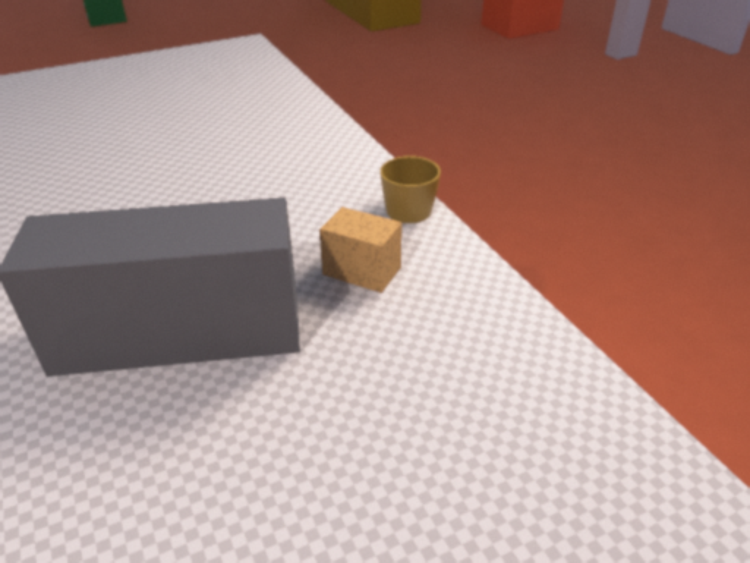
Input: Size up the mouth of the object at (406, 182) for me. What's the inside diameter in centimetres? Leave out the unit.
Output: 5.6
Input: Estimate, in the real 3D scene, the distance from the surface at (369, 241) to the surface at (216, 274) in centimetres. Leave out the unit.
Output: 14.2
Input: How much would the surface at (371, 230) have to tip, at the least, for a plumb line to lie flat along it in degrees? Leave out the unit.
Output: 90
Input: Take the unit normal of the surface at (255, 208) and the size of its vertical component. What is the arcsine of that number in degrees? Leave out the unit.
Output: 90
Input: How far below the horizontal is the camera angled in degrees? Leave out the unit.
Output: 39
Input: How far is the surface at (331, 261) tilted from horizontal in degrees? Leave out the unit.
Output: 90
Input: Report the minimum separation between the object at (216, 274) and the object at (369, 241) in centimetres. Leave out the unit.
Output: 3.7
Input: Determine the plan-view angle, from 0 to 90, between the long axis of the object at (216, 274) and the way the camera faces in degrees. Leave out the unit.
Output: 83
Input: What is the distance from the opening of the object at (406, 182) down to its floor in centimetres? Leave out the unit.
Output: 3.9
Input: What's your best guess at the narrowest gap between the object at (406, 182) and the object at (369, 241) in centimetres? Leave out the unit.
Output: 6.2
